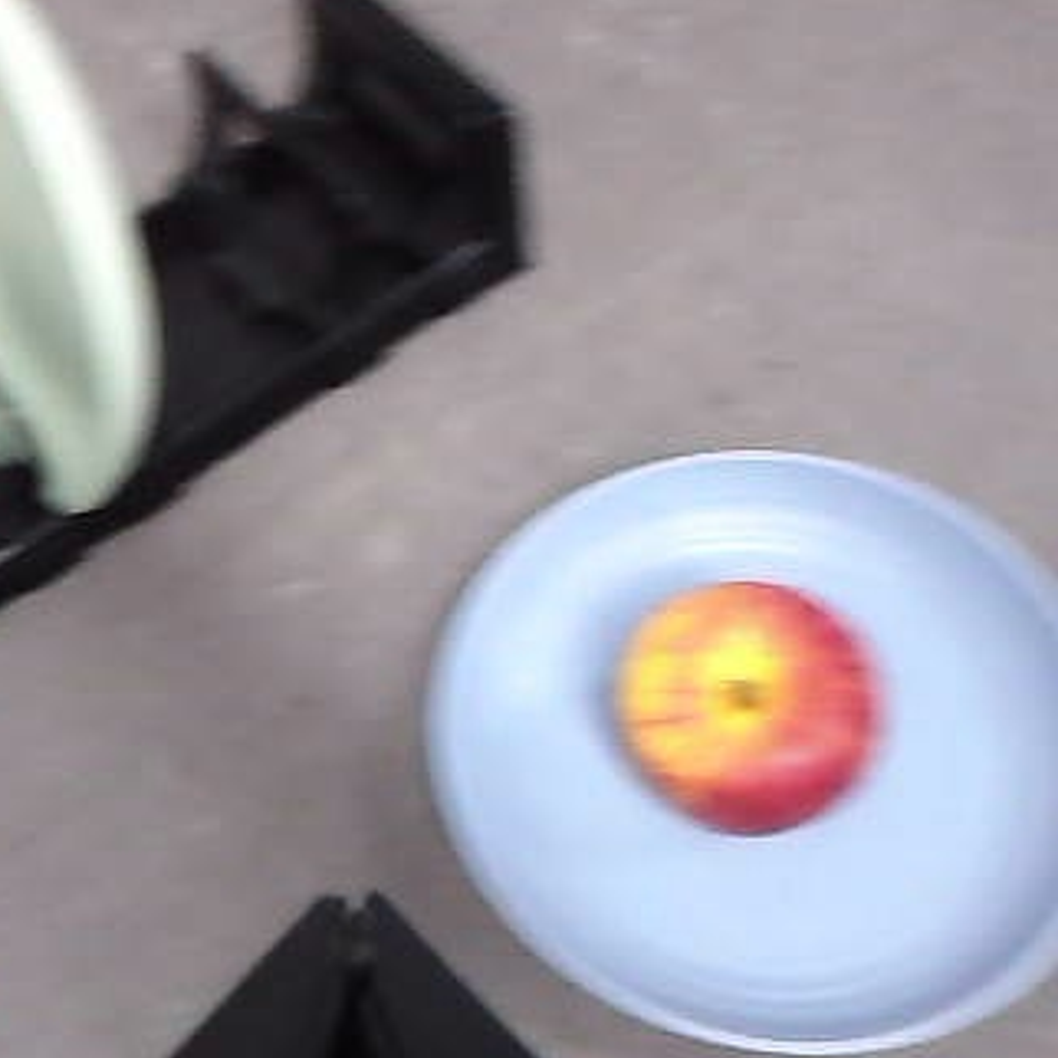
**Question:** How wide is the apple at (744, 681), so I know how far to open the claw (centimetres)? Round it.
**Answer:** approx. 7 centimetres

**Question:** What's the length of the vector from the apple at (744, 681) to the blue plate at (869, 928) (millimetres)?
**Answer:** approx. 85 millimetres

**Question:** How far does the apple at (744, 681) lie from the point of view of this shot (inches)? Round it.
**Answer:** approx. 17 inches

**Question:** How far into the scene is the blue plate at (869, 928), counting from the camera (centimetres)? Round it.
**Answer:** approx. 44 centimetres

